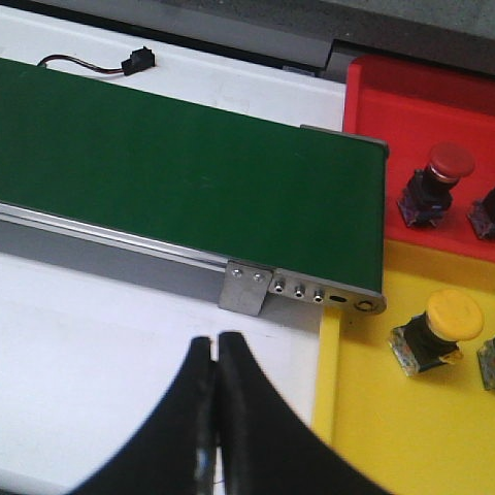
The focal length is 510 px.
Q: Along the gripper's pointing direction, how far is the fingertip plane from the yellow tray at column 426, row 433 in millimetres? No need to be exact. Write numbers in words.
A: One hundred ninety-five millimetres
Q: Along the gripper's pointing direction, how far is the fingertip plane from the yellow button at column 456, row 319 in millimetres? No need to be exact. Write numbers in words.
A: One hundred ninety-eight millimetres
Q: Alignment to the yellow tray, two components please: lateral and vertical. Answer in millimetres. No need to be exact. Write numbers in words.
A: Right one hundred forty-seven millimetres and down one hundred eighty-eight millimetres
Q: How far do I need to slide sideways to line up with the yellow button at column 456, row 319 in millimetres? No need to be exact. Write numbers in words.
A: Right one hundred fifty-five millimetres
